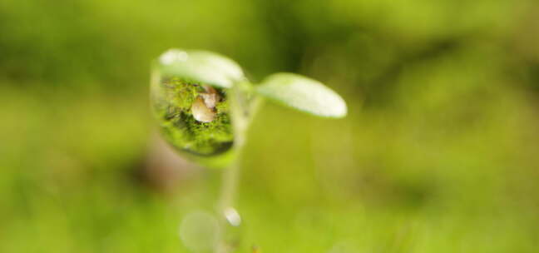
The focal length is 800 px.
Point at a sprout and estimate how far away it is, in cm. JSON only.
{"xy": [223, 102], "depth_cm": 4.3}
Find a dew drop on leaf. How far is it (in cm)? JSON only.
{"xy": [190, 105], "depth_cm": 4.2}
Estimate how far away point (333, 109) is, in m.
0.04
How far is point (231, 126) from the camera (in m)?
0.04
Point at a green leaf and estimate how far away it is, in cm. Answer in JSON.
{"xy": [303, 95], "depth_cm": 4.1}
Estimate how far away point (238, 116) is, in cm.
4.4
